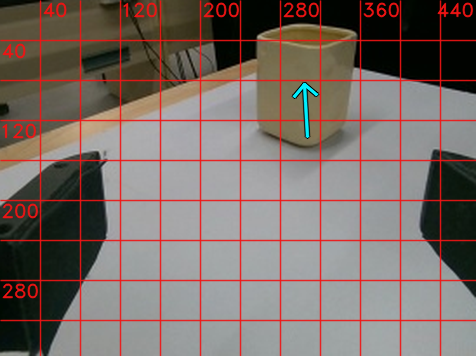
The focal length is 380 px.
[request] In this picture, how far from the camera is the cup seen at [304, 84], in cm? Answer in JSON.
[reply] {"value_cm": 36.1}
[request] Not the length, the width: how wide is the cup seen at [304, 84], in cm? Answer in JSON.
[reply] {"value_cm": 9.9}
